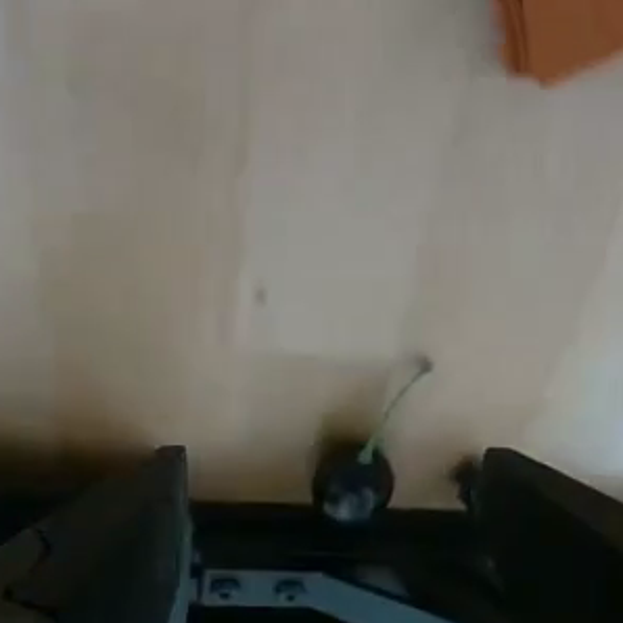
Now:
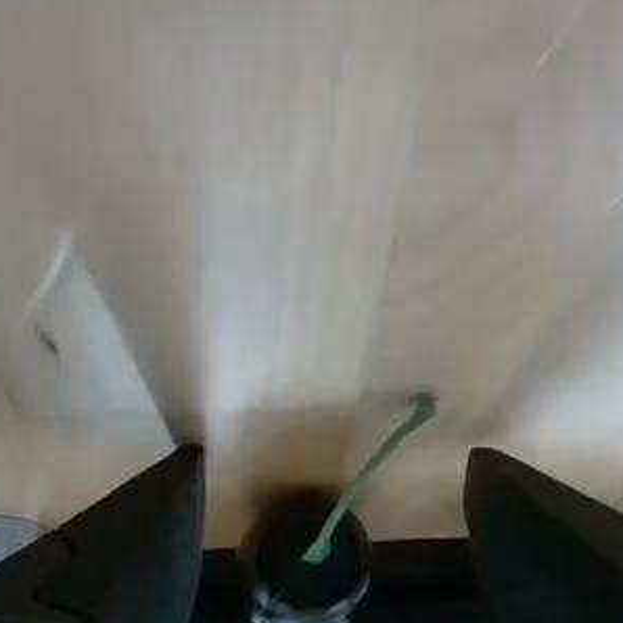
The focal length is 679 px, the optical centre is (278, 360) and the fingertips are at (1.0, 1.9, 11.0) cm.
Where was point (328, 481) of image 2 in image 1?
[368, 419]
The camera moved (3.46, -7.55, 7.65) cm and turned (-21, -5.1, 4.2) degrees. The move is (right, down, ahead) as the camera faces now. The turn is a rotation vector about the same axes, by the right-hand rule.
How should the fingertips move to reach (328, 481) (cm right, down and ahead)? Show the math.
In image 1: (368, 419)
Lens distortion: small
Corrected for the turn = (368, 419) rotated by (21, 5.1, -4.2) degrees = (431, 154)
Parallax in y = 154 − 481 = -327 px
Pixels from centre = 154 − 360 = -206 px
Depth = (focal length × move down − pixels from centre × move ahead) ÷ parallax = (679 × (-7.55) − (-206) × 7.65) ÷ (-327) = (-5126.45 − (-1575.9)) ÷ (-327) = -3550.55 ÷ (-327) = 10.9 cm
Right of the camera = (x − centre x) × depth ÷ focal length = (328 − 278) × 10.9 ÷ 679 = 0.8 cm
Down from the camera = (y − centre y) × depth ÷ focal length = (481 − 360) × 10.9 ÷ 679 = 1.9 cm
From the fingertips = (right, down, depth) − fingertips = (0.8, 1.9, 10.9) − (1.0, 1.9, 11.0) = (-0.2, 0.0, -0.1) cm
Between the fingers? yes
